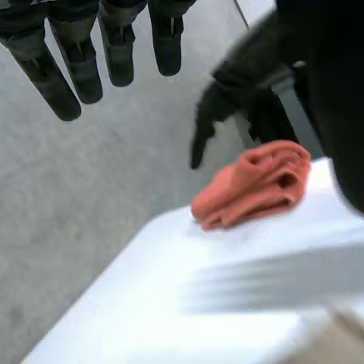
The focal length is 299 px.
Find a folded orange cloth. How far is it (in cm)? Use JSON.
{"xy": [258, 182], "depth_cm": 51.1}
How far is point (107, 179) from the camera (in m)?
0.81
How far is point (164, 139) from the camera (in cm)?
107.3
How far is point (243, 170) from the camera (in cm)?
51.0
